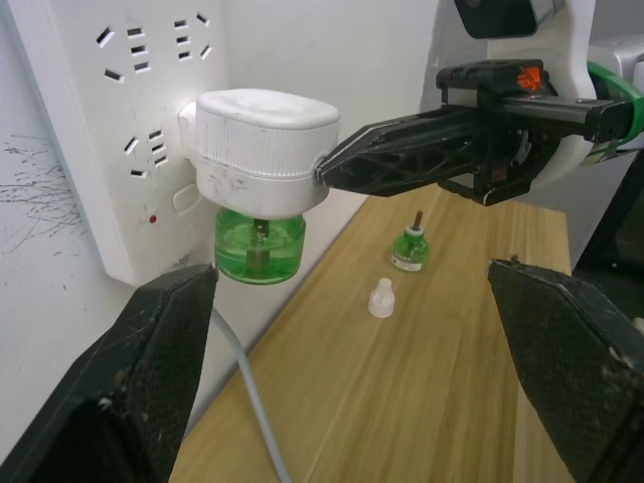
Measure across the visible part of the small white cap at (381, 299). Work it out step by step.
True size ≈ 4.0 cm
Edges: (381, 279), (381, 317)
Apparent size = 317 - 279 = 38 px
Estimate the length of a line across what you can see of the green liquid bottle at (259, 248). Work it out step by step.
True size ≈ 4.2 cm
Edges: (215, 244), (302, 252)
Apparent size = √((302 - 215)² + (252 - 244)²) = 87 px
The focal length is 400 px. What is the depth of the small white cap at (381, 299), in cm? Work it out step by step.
Depth = focal length · true size / apparent size = 400 · 4.0 / 38 = 42.1 cm
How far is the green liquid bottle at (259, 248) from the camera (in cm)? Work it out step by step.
Depth = focal length · true size / apparent size = 400 · 4.2 / 87 = 19.3 cm
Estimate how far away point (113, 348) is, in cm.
6.5
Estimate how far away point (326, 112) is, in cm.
15.2
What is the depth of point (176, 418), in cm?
7.3
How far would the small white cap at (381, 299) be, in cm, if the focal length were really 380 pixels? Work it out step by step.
Depth = focal length · true size / apparent size = 380 · 4.0 / 38 = 40.0 cm
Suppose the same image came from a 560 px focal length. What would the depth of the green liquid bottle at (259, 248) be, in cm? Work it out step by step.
Depth = focal length · true size / apparent size = 560 · 4.2 / 87 = 27.0 cm
